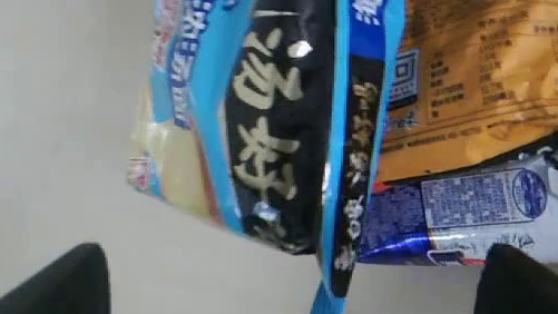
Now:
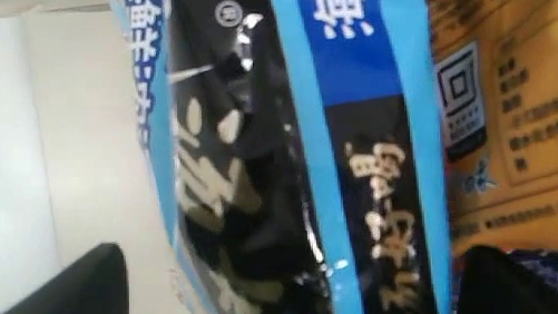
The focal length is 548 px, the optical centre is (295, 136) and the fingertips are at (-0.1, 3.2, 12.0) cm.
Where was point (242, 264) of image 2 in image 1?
[276, 128]
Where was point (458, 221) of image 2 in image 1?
[389, 143]
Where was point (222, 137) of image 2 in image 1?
[289, 54]
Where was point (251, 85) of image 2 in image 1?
[316, 30]
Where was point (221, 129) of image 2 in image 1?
[290, 49]
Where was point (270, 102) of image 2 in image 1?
[323, 42]
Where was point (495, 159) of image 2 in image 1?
[420, 111]
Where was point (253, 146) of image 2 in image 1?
[308, 63]
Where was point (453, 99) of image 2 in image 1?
[397, 77]
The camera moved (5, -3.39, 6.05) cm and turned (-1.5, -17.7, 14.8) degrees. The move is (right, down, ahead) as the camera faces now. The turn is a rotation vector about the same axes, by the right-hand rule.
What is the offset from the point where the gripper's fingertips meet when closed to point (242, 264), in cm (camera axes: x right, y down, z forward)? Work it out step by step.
Match in image 1: (276, 128)
Lens distortion: small
Corrected for the turn = (276, 128) rotated by (1.5, 17.7, -14.8) degrees = (444, 96)
Disparity in x = 444 − 242 = 202 px
Pixels from centre = 444 − 295 = 149 px
Depth = (focal length × move right − pixels from centre × move ahead) ÷ disparity = (548 × 5 − 149 × 6.05) ÷ 202 = (2740 − 901.45) ÷ 202 = 1838.55 ÷ 202 = 9.1 cm
Right of the camera = (x − centre x) × depth ÷ focal length = (242 − 295) × 9.1 ÷ 548 = -0.9 cm
Down from the camera = (y − centre y) × depth ÷ focal length = (264 − 136) × 9.1 ÷ 548 = 2.1 cm
Offset = (right, down, depth) − fingertips = (-0.9, 2.1, 9.1) − (-0.1, 3.2, 12.0) = (-0.8, -1.1, -2.9) cm
Between the fingers? no
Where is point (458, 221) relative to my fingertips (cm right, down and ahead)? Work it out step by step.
Match in image 1: (389, 143)
Lens distortion: small
Corrected for the turn = (389, 143) rotated by (1.5, 17.7, -14.8) degrees = (574, 78)
Disparity in y = 78 − 221 = -143 px
Pixels from centre = 78 − 136 = -58 px
Depth = (focal length × move down − pixels from centre × move ahead) ÷ disparity = (548 × (-3.39) − (-58) × 6.05) ÷ (-143) = (-1857.72 − (-350.9)) ÷ (-143) = -1506.82 ÷ (-143) = 10.5 cm
Right of the camera = (x − centre x) × depth ÷ focal length = (458 − 295) × 10.5 ÷ 548 = 3.1 cm
Down from the camera = (y − centre y) × depth ÷ focal length = (221 − 136) × 10.5 ÷ 548 = 1.6 cm
Offset = (right, down, depth) − fingertips = (3.1, 1.6, 10.5) − (-0.1, 3.2, 12.0) = (3.2, -1.6, -1.5) cm
Between the fingers? no
